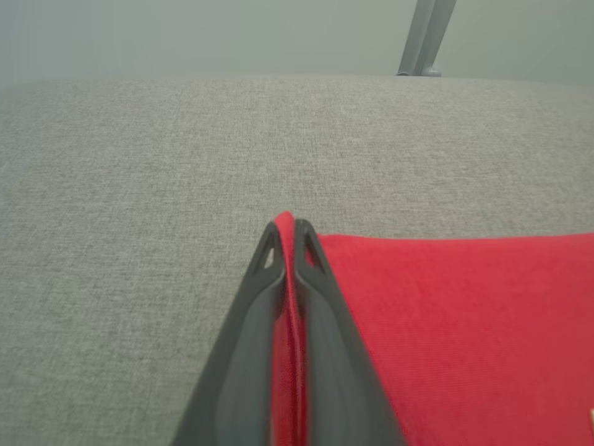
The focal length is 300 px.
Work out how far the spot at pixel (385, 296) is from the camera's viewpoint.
Approx. 12.3 centimeters

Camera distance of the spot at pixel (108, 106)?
Approx. 21.8 centimeters

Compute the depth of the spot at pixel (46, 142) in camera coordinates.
Approx. 18.8 centimeters

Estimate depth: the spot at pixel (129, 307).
Approx. 12.0 centimeters

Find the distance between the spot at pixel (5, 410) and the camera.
Approx. 9.6 centimeters

